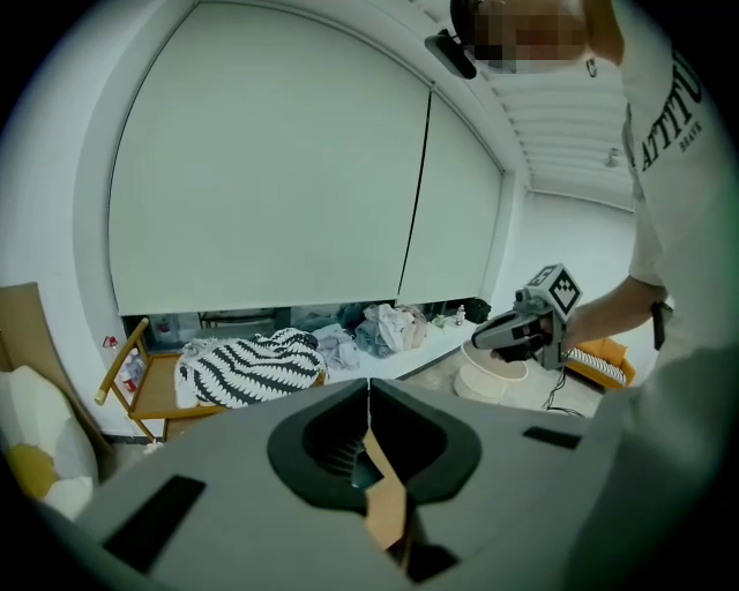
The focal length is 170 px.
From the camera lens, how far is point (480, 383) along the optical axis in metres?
1.24

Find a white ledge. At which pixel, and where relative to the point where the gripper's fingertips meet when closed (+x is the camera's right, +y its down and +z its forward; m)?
[398, 365], offset (0.235, 0.512, 1.238)

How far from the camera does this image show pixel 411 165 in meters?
1.02

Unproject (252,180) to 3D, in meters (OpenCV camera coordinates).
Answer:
(-0.511, -0.506, 0.600)

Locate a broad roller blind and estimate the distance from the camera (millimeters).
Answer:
[266,173], 620 millimeters

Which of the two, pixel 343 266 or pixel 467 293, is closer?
pixel 343 266

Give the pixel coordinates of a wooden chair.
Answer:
[122, 367]

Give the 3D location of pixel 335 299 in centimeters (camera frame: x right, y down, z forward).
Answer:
(-20.3, 2.3, 104.8)

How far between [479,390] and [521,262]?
2.69m

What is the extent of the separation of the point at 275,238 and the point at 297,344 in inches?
20.26

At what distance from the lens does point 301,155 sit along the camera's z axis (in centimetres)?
66.9

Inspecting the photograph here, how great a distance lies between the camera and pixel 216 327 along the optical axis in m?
1.12

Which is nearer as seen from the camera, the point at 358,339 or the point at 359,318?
the point at 358,339

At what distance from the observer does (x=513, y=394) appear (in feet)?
4.45

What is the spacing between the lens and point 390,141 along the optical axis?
2.877 ft

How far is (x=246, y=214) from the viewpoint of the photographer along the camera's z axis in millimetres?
639

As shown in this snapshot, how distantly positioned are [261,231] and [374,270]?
0.70 metres

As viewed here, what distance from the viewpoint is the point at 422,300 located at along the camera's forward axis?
156.9 cm

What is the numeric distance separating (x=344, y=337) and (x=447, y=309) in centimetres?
147.8

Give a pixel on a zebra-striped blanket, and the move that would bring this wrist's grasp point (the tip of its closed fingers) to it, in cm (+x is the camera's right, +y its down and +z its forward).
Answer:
(252,363), offset (-41.3, 18.1, 41.0)

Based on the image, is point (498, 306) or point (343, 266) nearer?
point (343, 266)
